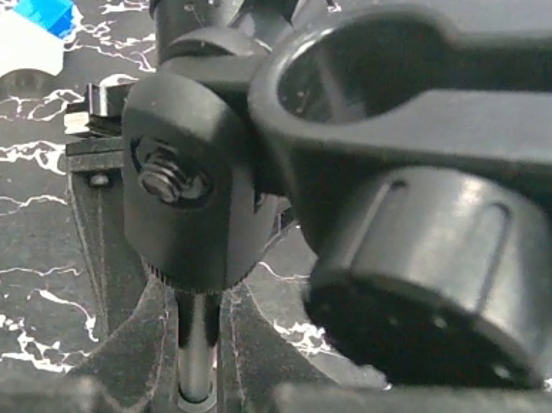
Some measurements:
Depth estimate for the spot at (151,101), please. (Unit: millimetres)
79 mm.
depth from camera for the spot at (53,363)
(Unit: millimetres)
338 mm.
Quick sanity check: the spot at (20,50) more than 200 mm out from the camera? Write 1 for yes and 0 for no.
1
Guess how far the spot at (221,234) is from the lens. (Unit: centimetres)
8.7 cm.
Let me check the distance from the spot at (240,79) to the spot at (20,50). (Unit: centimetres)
38.5 cm.
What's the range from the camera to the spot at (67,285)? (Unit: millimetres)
362 mm.
